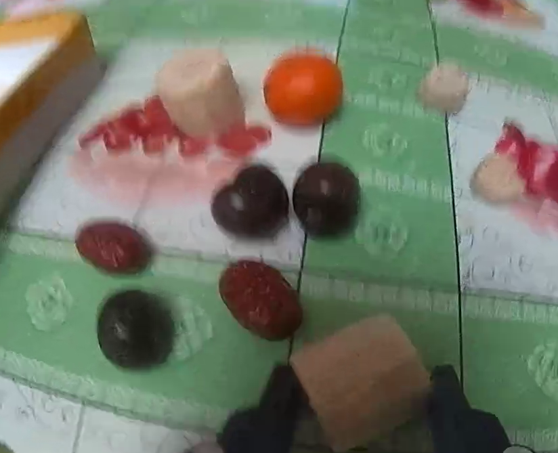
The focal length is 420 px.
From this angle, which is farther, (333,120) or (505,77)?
(505,77)

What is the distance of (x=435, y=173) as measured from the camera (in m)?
0.170

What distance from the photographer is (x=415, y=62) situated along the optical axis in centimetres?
21.7

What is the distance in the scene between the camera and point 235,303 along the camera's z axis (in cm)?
12.5

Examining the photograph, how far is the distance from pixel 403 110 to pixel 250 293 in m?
0.123

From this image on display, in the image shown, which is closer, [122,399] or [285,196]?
[122,399]

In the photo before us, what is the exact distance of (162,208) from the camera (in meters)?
0.163

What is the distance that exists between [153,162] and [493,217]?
0.148 meters

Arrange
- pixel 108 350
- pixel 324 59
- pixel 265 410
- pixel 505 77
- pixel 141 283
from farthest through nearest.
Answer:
pixel 505 77
pixel 324 59
pixel 141 283
pixel 108 350
pixel 265 410

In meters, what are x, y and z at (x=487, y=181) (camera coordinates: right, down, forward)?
(0.084, -0.020, 0.153)

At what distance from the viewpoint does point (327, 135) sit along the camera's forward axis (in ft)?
0.598

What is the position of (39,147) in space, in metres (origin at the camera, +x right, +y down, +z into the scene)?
(-0.118, -0.040, 0.177)

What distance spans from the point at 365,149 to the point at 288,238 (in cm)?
5.6

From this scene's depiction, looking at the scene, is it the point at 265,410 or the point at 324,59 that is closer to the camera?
the point at 265,410

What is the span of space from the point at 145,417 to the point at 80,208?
9.3 cm

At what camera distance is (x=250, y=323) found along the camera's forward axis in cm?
12.3

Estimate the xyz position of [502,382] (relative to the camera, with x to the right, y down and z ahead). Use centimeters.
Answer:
(7.4, 5.2, 11.9)

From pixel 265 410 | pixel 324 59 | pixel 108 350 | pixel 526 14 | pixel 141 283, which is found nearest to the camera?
pixel 265 410

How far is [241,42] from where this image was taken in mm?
228

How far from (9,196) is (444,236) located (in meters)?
0.192

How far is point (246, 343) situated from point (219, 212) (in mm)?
45

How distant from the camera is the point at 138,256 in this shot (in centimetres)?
14.3

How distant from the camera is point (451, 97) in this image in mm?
179
